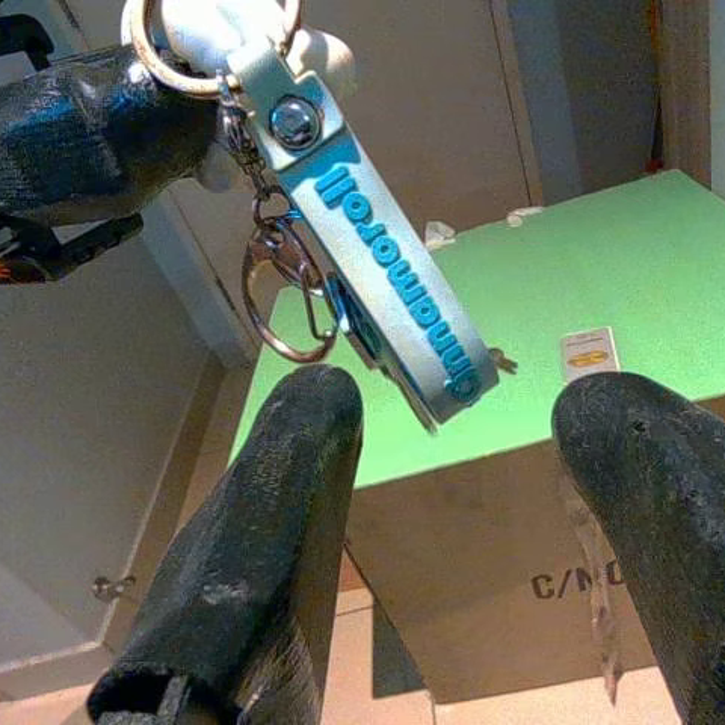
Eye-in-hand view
Q1. Measure the width of the key tag at pixel (399,313) from the image. [metres] Return JSON.
A1. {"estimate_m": 0.018}

Q2. What's the end-to-end length of the key tag at pixel (399,313) (metres)? Return JSON.
A2. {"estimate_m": 0.081}

Q3. Which one is more distant from the lens: the key tag at pixel (399,313) or the small card at pixel (588,351)? Return JSON.
A3. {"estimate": "small card"}

